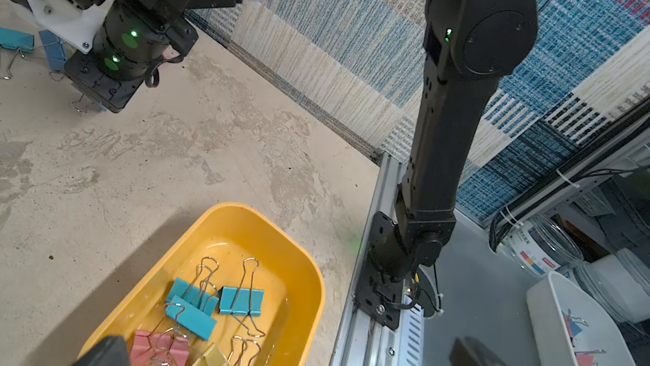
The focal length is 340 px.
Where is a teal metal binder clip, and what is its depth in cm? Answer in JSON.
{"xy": [182, 311], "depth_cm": 31.1}
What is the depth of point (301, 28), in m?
0.726
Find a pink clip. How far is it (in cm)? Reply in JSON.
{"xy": [165, 347], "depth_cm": 31.9}
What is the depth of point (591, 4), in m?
0.531
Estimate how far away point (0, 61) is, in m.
0.449
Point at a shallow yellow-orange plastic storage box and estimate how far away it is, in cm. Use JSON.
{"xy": [233, 234], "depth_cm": 42.8}
